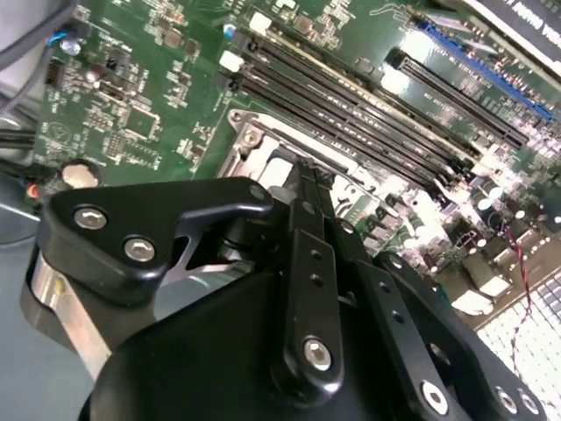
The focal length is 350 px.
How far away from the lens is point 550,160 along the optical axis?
0.208 m

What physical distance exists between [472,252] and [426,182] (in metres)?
0.064

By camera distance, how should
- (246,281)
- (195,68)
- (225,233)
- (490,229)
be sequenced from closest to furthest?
1. (246,281)
2. (225,233)
3. (195,68)
4. (490,229)

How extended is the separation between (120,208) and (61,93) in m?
0.147

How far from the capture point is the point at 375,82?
0.181 metres

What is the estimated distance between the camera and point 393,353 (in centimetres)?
7.1

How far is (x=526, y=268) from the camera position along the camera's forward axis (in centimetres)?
22.6

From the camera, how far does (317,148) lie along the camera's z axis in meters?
0.201

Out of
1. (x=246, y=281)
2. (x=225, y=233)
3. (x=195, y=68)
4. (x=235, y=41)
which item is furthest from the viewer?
(x=195, y=68)

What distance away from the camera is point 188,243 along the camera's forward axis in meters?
0.095

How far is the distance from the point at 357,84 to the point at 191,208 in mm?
127

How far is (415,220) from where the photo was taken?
232mm

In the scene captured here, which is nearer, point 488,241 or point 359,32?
point 359,32

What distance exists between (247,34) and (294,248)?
0.362ft

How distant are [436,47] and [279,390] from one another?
6.97 inches

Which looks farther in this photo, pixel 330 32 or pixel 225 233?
pixel 330 32

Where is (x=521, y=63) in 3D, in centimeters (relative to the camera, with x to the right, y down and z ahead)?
(7.9, -4.7, 11.1)

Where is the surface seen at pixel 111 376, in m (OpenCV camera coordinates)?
(-0.025, 0.026, 0.052)

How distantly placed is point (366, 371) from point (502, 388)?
34 mm

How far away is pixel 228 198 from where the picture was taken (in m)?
0.103

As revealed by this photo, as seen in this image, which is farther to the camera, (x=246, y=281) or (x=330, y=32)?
(x=330, y=32)

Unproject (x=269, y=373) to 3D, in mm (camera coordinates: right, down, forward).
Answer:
(-2, 30, 63)

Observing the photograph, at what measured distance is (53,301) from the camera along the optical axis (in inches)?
2.95
